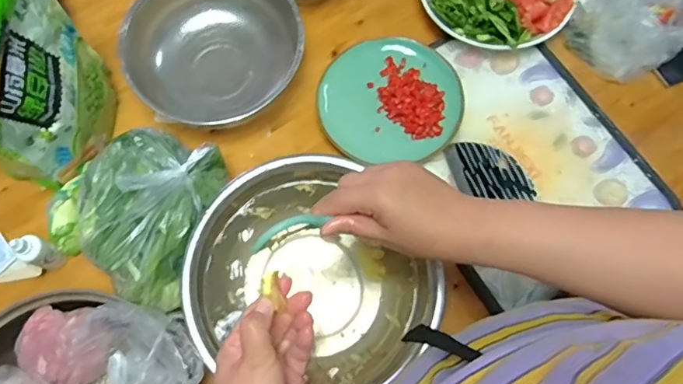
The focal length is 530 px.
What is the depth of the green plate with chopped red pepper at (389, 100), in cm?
72.8
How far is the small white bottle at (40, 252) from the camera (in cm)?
66.6
